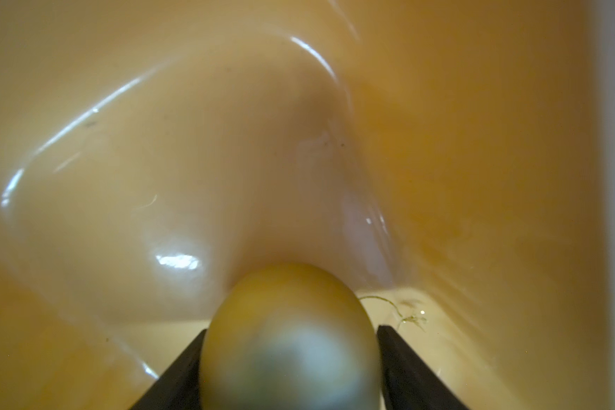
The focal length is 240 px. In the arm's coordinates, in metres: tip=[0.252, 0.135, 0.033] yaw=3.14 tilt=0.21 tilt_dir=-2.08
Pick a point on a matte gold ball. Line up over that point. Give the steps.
Matte gold ball: pixel (290, 363)
Going straight down, the gripper lands at: (292, 310)
Offset right in the image ~ -0.004 m
Offset up in the image ~ 0.016 m (measured in the arm's xy plane; from this camera angle, the point appears below the landing spot)
Image right, in the arm's axes = (cos(yaw), sin(yaw)) = (cos(3.14), sin(3.14)) = (-1.000, 0.002)
Image up, in the arm's axes = (-sin(yaw), cos(yaw)) = (-0.002, -1.000)
Move = offset right * image right + offset up * image up = -0.004 * (-1.000, 0.002) + 0.016 * (-0.002, -1.000) = (0.004, -0.016) m
New position = tip + move = (0.252, 0.135) + (0.004, -0.016) = (0.256, 0.119) m
Length of the move = sqrt(0.004**2 + (-0.016)**2) = 0.016 m
Lined up before moving (within 0.02 m)? 0.016 < 0.02, so yes
